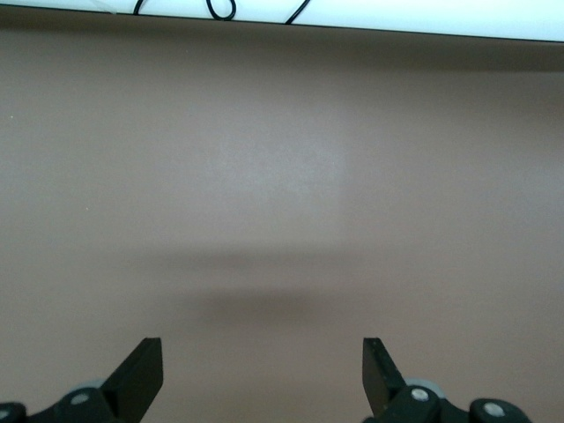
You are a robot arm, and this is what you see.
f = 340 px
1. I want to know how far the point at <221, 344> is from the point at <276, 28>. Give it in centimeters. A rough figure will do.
~49 centimetres
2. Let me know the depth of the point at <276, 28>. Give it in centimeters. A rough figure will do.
About 52 centimetres.
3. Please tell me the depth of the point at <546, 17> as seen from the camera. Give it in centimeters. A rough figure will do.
Roughly 55 centimetres.
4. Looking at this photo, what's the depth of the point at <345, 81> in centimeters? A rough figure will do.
It's roughly 53 centimetres from the lens.
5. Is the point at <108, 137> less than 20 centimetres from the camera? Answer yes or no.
No.
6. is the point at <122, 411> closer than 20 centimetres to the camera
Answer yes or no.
Yes.
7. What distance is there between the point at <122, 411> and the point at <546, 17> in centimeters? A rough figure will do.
About 75 centimetres, straight-line.
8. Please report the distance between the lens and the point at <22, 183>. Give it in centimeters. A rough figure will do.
I'd estimate 50 centimetres.
